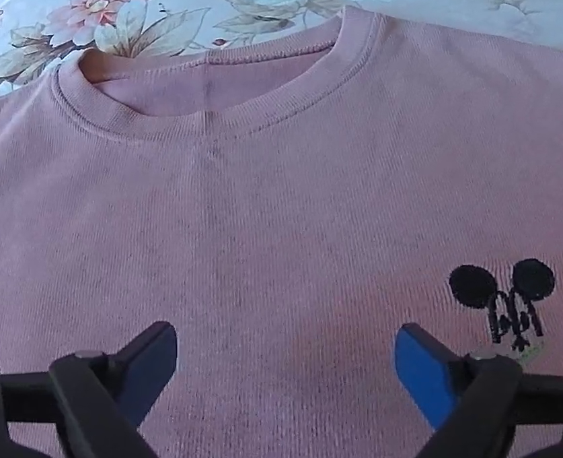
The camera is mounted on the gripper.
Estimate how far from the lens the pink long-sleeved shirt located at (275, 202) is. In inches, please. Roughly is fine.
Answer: The distance from the camera to the pink long-sleeved shirt located at (275, 202) is 9 in.
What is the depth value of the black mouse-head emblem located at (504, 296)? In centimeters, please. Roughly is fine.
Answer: The black mouse-head emblem located at (504, 296) appears at a camera distance of 19 cm.
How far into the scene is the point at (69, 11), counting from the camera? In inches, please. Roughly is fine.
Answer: From the viewpoint of this photo, the point at (69, 11) is 14 in away.
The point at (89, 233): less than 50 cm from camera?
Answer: Yes
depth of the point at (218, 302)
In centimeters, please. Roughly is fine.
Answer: Looking through the camera, the point at (218, 302) is about 20 cm away.
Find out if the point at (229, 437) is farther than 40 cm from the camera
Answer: No
